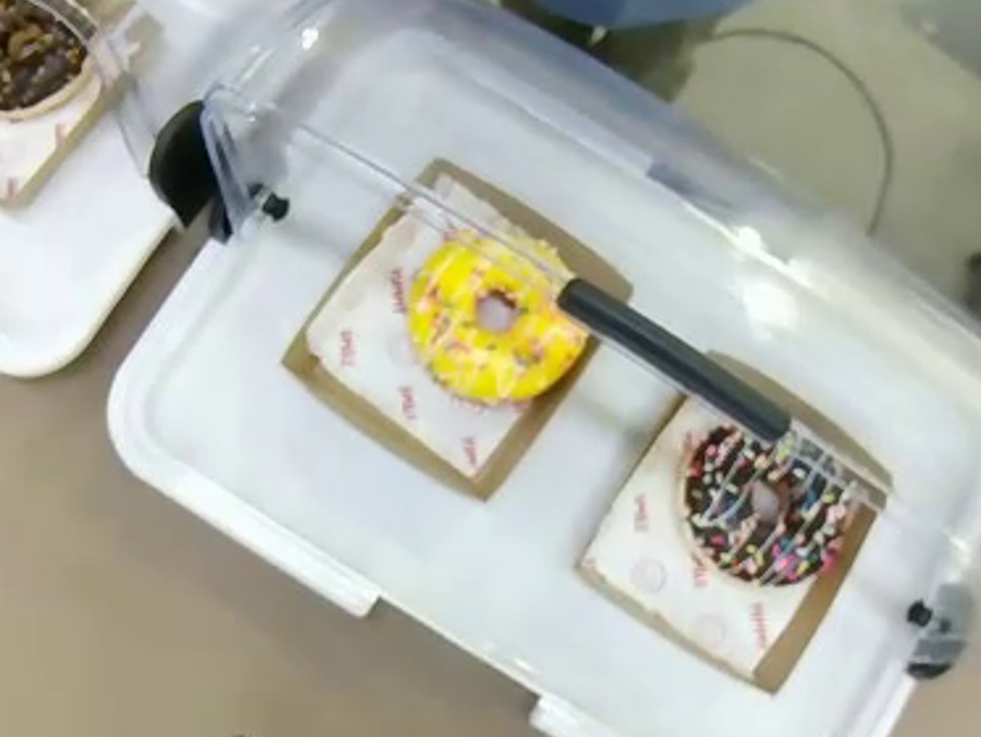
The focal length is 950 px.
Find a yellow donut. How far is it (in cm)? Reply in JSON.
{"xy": [495, 338], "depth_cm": 48.4}
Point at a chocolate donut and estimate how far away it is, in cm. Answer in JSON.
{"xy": [764, 506], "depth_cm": 48.4}
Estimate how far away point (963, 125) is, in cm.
154.2
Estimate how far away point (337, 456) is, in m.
0.499
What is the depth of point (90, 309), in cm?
47.7
